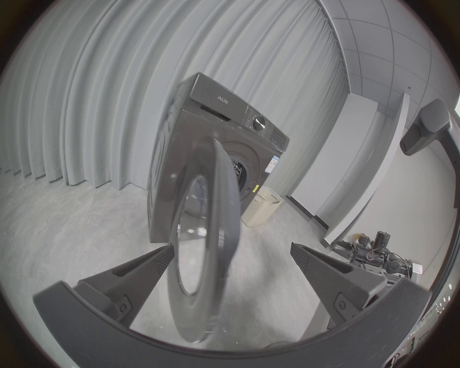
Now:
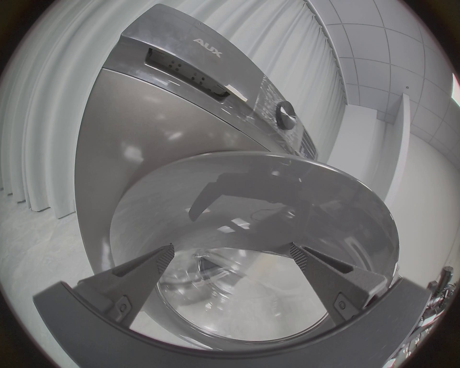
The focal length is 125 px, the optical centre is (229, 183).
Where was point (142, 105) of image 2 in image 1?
[199, 126]
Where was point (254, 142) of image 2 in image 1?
[242, 137]
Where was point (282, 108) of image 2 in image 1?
[256, 119]
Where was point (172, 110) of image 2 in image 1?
[209, 127]
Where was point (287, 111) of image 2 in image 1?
[260, 120]
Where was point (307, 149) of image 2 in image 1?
[277, 138]
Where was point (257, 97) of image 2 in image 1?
[243, 118]
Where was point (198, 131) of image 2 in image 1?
[218, 134]
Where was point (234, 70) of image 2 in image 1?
[233, 108]
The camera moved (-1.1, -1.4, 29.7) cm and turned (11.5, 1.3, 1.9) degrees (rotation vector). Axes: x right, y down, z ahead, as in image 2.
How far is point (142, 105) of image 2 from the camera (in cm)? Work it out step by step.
Same point in image 1: (199, 126)
Lens distortion: too large to triangulate
Depth by eye ≈ 11.2 cm
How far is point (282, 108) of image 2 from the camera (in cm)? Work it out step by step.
Same point in image 1: (256, 119)
Lens distortion: too large to triangulate
Depth by eye ≈ 20.3 cm
